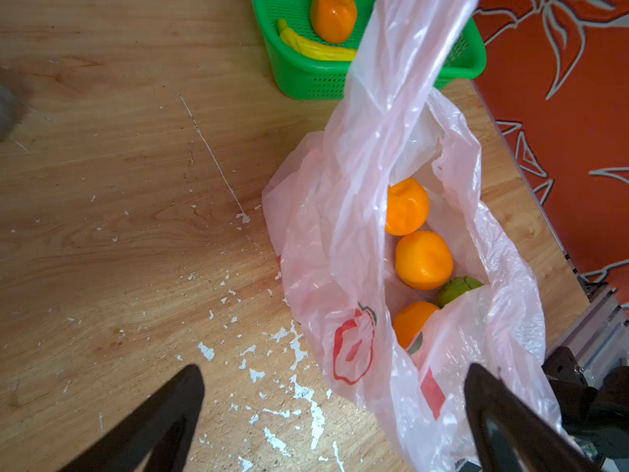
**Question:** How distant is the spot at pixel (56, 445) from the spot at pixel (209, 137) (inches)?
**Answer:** 12.2in.

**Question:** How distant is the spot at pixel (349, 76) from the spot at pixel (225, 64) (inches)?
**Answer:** 12.7in.

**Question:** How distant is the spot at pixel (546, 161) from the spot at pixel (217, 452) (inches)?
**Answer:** 29.6in.

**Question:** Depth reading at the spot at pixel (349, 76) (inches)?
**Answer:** 5.2in.

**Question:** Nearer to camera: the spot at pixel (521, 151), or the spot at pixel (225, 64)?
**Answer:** The spot at pixel (225, 64).

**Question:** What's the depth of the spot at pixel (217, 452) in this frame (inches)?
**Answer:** 10.4in.

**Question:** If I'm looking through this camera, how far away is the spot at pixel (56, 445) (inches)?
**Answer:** 9.2in.

